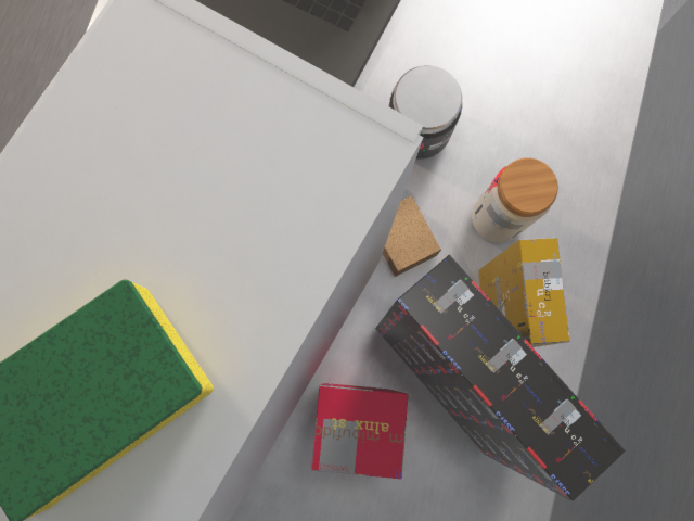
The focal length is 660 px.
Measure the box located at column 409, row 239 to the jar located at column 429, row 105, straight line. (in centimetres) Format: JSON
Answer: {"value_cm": 14.9}
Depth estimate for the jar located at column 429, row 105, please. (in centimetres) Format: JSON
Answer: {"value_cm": 72.1}
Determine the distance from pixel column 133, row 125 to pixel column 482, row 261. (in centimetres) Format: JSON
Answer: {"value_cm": 50.7}
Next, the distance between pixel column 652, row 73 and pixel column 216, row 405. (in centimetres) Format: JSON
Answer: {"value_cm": 135.0}
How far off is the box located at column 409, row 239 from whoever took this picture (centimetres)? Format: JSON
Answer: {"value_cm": 75.3}
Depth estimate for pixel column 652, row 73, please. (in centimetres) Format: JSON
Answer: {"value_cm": 139.6}
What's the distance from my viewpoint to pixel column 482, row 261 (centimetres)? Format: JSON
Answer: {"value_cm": 79.0}
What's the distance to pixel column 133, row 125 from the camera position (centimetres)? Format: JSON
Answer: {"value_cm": 37.6}
